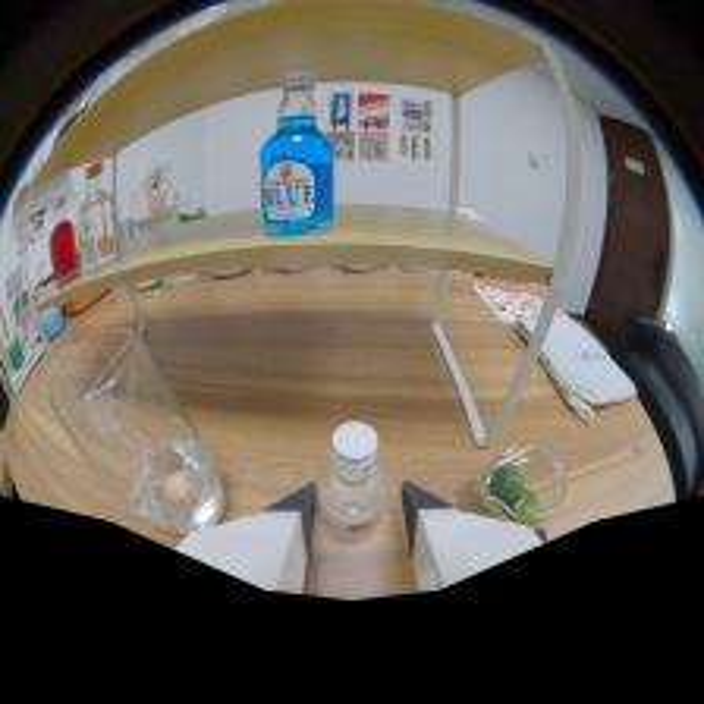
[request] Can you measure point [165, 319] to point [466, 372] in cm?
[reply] 47.1
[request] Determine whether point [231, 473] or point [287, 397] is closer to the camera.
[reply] point [231, 473]
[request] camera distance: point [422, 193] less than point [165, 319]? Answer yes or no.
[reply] No.
